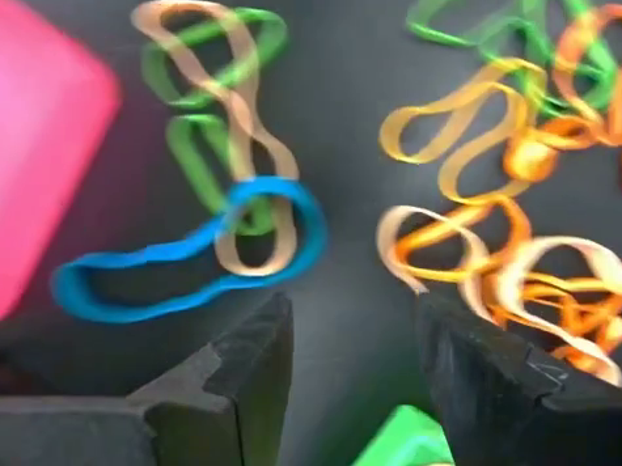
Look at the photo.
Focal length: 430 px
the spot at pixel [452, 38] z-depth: 21.9cm.
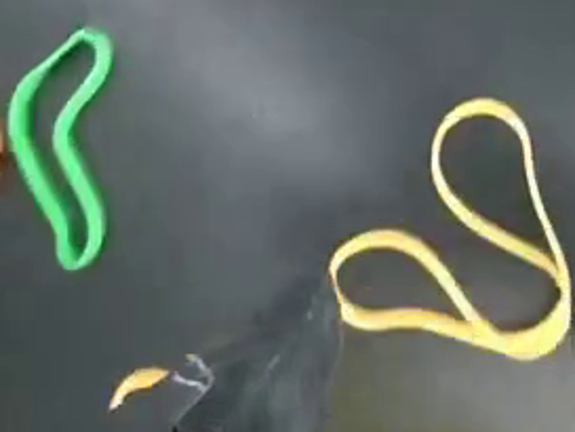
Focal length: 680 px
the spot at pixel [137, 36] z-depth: 22.5cm.
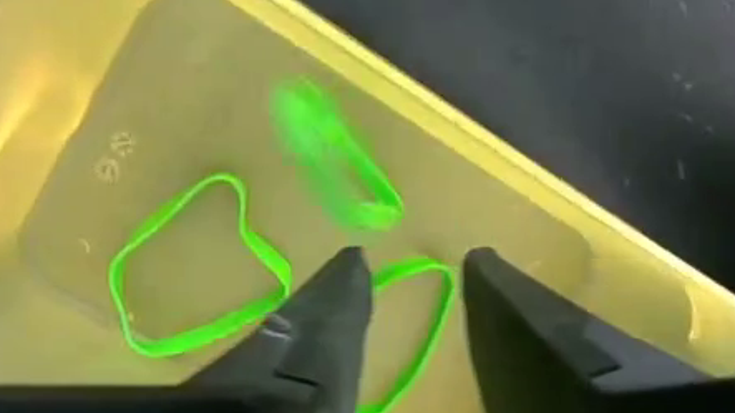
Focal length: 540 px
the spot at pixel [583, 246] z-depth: 17.9cm.
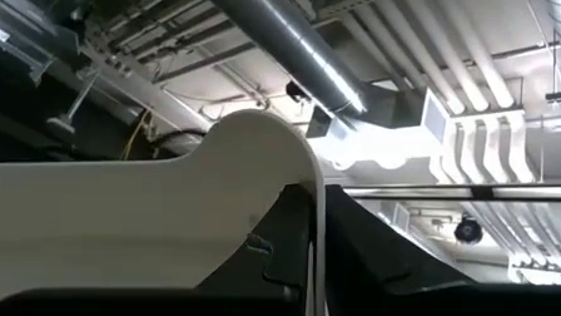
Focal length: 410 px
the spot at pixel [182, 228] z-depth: 17.7cm.
